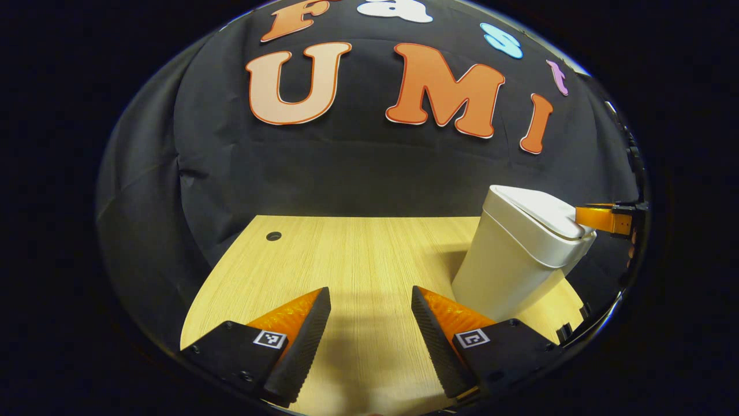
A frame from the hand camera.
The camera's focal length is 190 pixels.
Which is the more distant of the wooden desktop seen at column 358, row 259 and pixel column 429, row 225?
Pixel column 429, row 225

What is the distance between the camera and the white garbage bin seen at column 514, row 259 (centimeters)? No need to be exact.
21 cm

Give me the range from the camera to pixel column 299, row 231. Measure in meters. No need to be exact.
0.57 m

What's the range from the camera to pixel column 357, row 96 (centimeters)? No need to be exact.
39 cm

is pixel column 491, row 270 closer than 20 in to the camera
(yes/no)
Yes

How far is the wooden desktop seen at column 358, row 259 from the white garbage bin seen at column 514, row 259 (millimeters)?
396 mm

